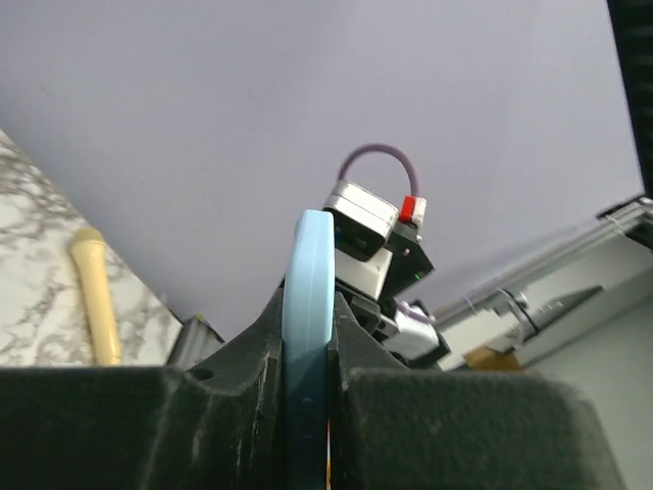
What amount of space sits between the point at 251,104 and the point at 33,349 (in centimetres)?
47.8

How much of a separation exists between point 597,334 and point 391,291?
3213 millimetres

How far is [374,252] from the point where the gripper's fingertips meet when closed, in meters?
0.102

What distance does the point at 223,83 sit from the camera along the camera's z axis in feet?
2.180

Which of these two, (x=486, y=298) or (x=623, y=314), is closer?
(x=486, y=298)

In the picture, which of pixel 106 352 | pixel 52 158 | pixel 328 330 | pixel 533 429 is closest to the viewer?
pixel 533 429

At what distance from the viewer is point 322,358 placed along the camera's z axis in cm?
8.5

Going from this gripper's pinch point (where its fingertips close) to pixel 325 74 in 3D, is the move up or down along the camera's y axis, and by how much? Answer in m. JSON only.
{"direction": "up", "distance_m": 0.315}

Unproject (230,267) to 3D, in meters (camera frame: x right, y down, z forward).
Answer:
(-0.200, 0.037, 0.809)

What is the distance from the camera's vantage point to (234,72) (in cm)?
65.9

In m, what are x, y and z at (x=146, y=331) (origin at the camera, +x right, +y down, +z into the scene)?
(-0.315, 0.140, 0.684)

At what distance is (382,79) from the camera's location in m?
0.681

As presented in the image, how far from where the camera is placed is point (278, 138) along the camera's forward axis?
709 millimetres

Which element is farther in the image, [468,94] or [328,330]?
[468,94]

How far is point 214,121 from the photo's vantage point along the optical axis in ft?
2.260

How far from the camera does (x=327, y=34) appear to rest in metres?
0.646

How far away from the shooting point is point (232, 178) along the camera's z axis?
28.80 inches

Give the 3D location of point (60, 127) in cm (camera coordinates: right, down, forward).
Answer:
(-45.4, -20.7, 66.8)

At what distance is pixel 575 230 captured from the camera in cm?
84.0

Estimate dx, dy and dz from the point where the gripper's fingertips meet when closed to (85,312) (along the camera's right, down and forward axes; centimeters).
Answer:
(-35.1, 7.3, 43.1)

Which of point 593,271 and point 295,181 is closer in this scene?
point 295,181

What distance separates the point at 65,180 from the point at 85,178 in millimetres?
34

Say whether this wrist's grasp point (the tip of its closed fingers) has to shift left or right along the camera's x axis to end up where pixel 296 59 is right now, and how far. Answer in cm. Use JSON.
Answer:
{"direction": "left", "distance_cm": 4.8}

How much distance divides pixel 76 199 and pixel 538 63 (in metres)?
0.856

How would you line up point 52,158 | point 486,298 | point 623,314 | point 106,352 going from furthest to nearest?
point 623,314 > point 486,298 > point 52,158 > point 106,352

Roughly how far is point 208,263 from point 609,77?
82.5cm

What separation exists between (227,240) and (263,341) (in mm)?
713
